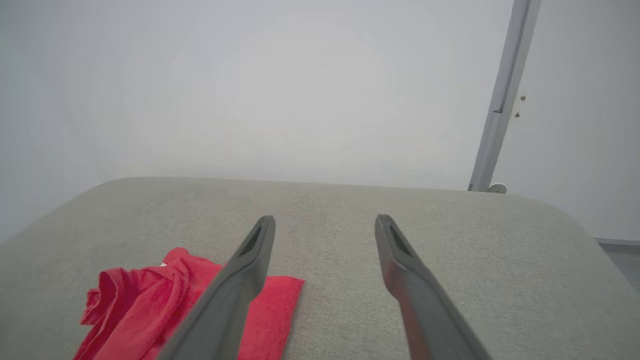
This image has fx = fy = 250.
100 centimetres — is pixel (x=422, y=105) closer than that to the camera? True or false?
True
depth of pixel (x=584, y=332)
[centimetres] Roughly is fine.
23 centimetres
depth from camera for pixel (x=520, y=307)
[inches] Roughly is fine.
10 inches
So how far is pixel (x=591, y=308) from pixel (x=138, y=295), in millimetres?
479 millimetres
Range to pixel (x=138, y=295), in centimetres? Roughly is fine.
24 centimetres
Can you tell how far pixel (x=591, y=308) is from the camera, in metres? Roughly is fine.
0.25 metres
